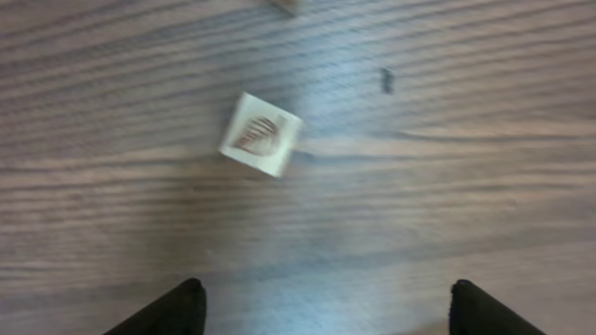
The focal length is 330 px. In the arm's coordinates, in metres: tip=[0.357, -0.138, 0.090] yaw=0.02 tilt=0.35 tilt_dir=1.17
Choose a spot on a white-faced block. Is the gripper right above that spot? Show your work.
White-faced block: pixel (265, 127)
Going straight down, the gripper lands at: (297, 216)
Error right in the image ≈ -0.016 m
Error up in the image ≈ 0.050 m
Image right, in the arm's axes = (cos(yaw), sin(yaw)) = (cos(0.02), sin(0.02)) = (1.000, 0.020)
Image up, in the arm's axes = (-sin(yaw), cos(yaw)) = (-0.020, 1.000)
Move = error right × image right + error up × image up = -0.016 × (1.000, 0.020) + 0.050 × (-0.020, 1.000) = (-0.017, 0.050) m
Target = tip + move = (0.357, -0.138) + (-0.017, 0.050) = (0.340, -0.088) m
Length of the move = √((-0.017)² + 0.050²) = 0.053 m
Lined up (within 0.02 m)? 0.053 ≥ 0.02, so no
